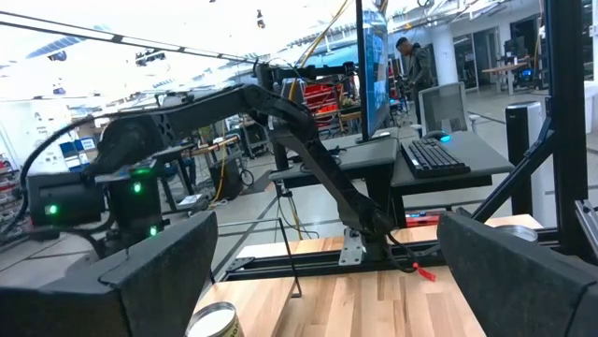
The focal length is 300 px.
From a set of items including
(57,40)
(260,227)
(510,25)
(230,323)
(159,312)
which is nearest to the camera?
(159,312)

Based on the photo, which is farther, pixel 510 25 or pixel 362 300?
pixel 510 25

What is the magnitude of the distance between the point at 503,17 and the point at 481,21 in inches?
11.80

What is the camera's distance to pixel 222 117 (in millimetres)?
439

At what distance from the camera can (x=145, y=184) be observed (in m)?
0.380

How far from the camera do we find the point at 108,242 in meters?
0.368

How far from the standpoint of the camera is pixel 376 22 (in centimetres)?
101.3

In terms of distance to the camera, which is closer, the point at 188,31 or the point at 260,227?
the point at 260,227

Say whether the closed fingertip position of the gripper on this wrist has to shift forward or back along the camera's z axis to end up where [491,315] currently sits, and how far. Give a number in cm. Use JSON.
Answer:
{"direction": "back", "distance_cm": 2.8}

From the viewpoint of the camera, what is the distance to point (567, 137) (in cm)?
50.5

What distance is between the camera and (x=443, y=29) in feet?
14.320

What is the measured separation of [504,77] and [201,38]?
4.557 m

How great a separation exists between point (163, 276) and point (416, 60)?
452.0 centimetres

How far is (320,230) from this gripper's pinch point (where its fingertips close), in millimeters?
2782

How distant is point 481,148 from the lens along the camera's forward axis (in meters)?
1.088

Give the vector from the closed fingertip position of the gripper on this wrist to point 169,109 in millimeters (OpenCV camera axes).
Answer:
(-182, -100, 283)

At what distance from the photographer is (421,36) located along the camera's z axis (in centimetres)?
438.9

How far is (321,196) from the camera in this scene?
3721 millimetres

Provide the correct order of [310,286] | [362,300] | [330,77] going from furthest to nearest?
[330,77] > [310,286] > [362,300]

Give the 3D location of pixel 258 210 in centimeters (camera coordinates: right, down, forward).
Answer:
(-53.9, 48.2, 377.0)

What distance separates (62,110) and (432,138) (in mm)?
5479

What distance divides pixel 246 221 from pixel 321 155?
3.111m

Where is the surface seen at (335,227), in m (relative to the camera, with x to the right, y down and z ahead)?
(0.318, 0.518, 2.823)

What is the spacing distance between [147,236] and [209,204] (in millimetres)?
4369

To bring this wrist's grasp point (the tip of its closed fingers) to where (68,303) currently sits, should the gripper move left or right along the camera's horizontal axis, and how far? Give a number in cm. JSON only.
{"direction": "left", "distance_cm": 4.7}

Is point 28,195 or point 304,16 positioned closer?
point 28,195

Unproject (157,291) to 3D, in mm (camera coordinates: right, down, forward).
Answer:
(-34, 28, 71)
